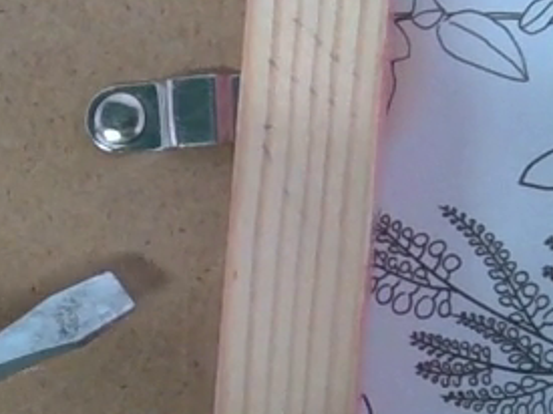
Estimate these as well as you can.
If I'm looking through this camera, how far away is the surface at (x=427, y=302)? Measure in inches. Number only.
4.1
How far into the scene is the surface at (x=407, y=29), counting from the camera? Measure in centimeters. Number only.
10.7
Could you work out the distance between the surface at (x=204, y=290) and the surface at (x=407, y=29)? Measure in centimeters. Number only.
4.0
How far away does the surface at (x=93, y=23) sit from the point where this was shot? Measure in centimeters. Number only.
10.2
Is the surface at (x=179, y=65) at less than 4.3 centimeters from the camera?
No.
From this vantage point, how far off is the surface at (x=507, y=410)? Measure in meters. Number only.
0.102
